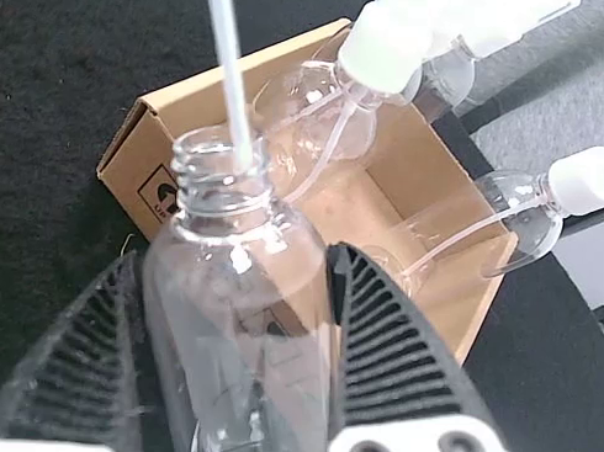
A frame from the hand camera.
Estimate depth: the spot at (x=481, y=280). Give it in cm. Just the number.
27.9
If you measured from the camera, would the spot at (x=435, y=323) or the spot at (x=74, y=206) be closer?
spot at (x=74, y=206)
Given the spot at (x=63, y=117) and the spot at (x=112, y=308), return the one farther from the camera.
spot at (x=63, y=117)
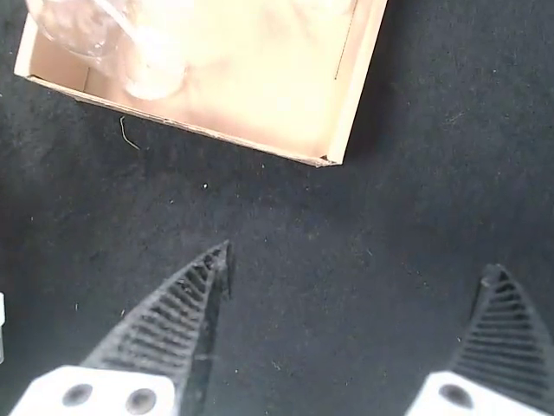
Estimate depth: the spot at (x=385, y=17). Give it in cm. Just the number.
23.1
